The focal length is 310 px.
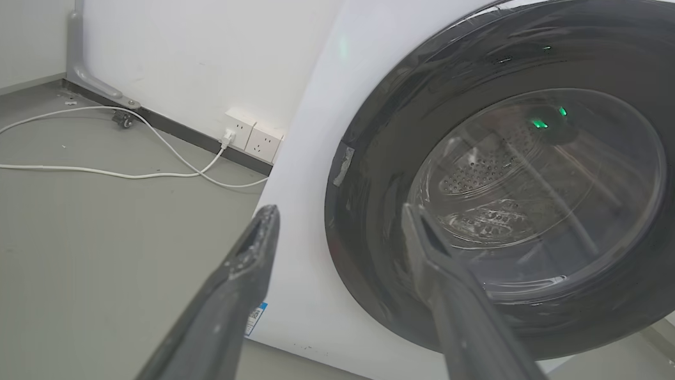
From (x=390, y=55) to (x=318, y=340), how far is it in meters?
0.48

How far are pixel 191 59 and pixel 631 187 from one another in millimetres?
1048

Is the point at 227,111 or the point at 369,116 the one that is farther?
the point at 227,111

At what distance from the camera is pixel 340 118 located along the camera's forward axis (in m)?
0.34

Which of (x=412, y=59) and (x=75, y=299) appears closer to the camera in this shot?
(x=412, y=59)

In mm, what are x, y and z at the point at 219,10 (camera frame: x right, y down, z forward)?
(-314, -480, 844)

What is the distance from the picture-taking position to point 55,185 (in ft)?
2.39

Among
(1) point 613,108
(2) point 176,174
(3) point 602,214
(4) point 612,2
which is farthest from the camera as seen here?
(2) point 176,174

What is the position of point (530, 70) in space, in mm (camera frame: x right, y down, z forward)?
(179, -111, 284)

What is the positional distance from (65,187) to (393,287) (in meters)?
0.79

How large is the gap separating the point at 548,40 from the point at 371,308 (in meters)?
0.37

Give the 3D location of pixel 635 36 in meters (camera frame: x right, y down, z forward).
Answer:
(0.257, -0.134, 0.252)

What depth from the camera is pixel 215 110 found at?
1.02 meters

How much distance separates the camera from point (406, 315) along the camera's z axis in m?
0.44

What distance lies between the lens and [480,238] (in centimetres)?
45.3

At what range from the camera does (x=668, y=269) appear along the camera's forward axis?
14.07 inches

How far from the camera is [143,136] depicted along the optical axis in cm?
101.0

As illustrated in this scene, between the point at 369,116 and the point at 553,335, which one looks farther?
the point at 553,335

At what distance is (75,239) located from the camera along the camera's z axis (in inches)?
25.29

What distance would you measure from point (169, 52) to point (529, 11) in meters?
0.98

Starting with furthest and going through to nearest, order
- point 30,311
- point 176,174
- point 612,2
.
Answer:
1. point 176,174
2. point 30,311
3. point 612,2

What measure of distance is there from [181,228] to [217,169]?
0.30 meters

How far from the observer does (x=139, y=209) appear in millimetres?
773
